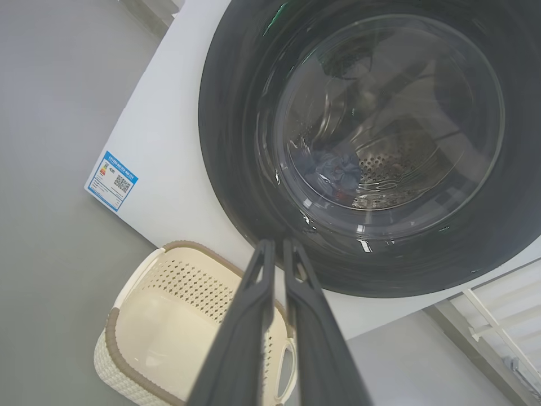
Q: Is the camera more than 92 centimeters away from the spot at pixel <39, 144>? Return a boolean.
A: False
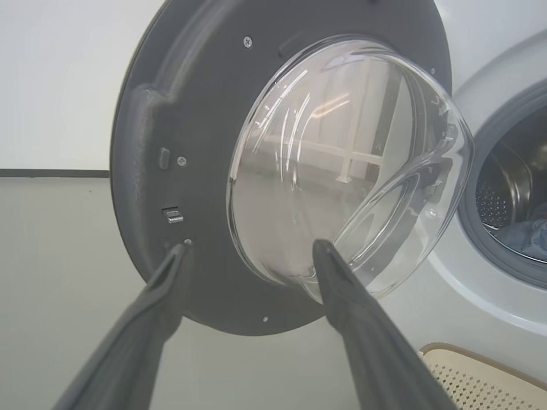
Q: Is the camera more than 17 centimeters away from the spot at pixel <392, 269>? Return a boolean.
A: True
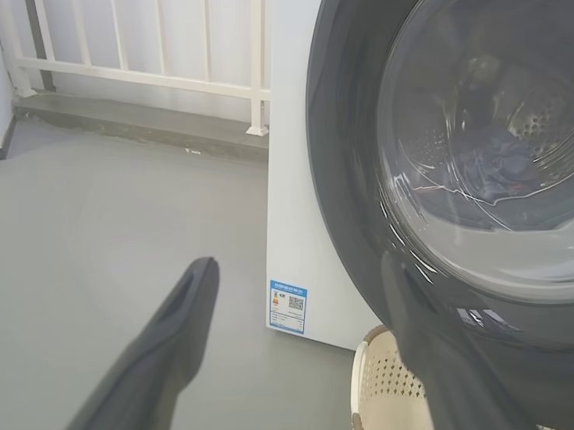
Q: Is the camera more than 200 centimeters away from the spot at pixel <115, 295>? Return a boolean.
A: False
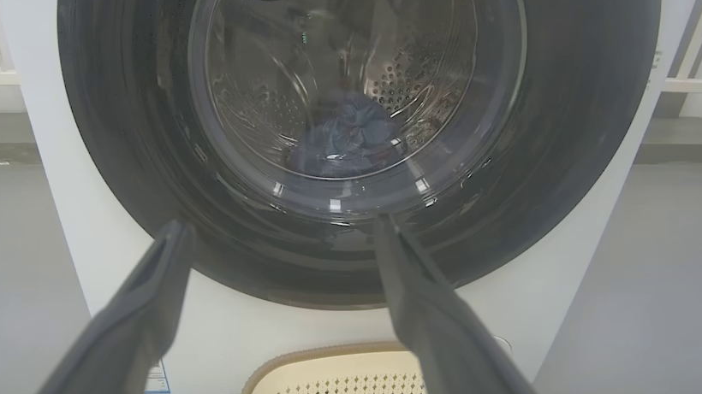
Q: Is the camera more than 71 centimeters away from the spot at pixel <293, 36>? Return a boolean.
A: False
